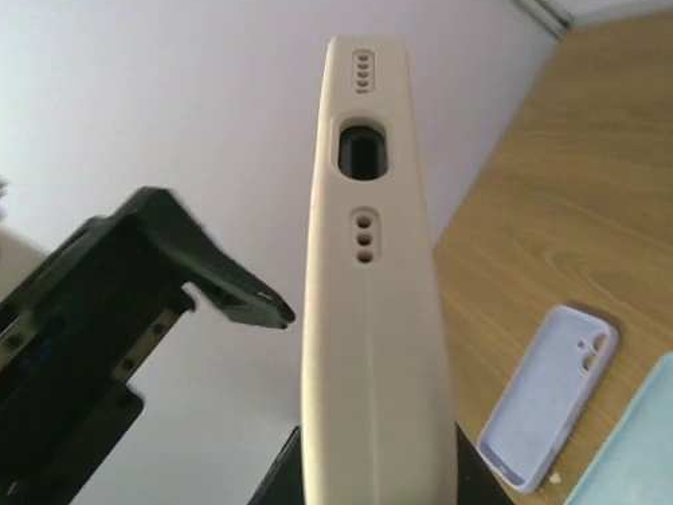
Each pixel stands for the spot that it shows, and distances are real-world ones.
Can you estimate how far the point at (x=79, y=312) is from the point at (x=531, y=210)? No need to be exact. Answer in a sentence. The real-world distance between the point at (x=531, y=210) and the point at (x=79, y=312) is approximately 49 cm.
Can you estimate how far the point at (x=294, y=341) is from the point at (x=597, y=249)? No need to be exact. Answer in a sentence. The real-world distance between the point at (x=597, y=249) and the point at (x=294, y=341) is approximately 47 cm.
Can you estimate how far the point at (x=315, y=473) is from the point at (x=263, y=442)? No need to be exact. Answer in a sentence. The real-world distance between the point at (x=263, y=442) and the point at (x=315, y=473) is approximately 85 cm.
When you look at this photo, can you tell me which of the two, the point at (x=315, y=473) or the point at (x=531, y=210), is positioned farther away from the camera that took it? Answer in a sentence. Ranking the point at (x=315, y=473) and the point at (x=531, y=210) by depth, the farther comes out as the point at (x=531, y=210).
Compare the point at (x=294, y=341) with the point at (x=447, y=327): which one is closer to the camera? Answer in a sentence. Of the point at (x=294, y=341) and the point at (x=447, y=327), the shallower in depth is the point at (x=447, y=327).
